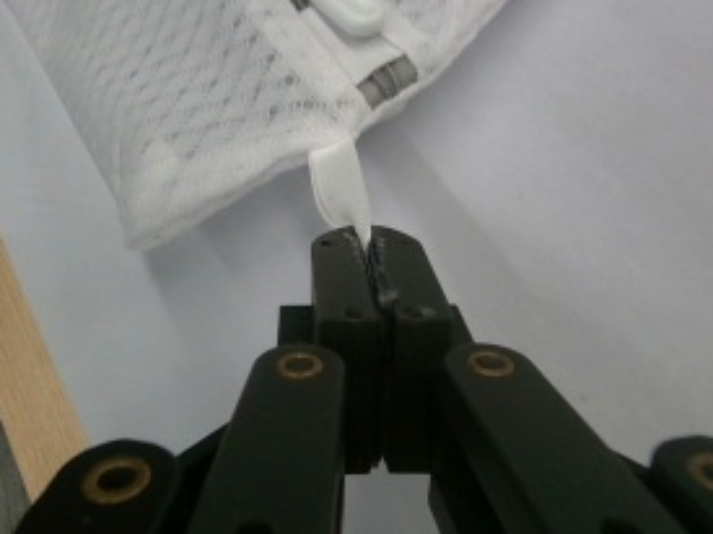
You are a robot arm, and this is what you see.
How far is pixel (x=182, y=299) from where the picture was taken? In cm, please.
~14.7 cm
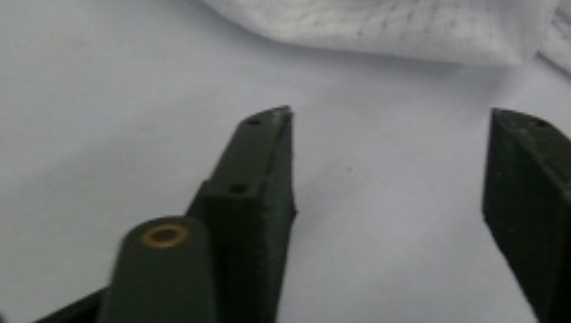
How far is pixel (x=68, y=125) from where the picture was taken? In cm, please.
~13.7 cm
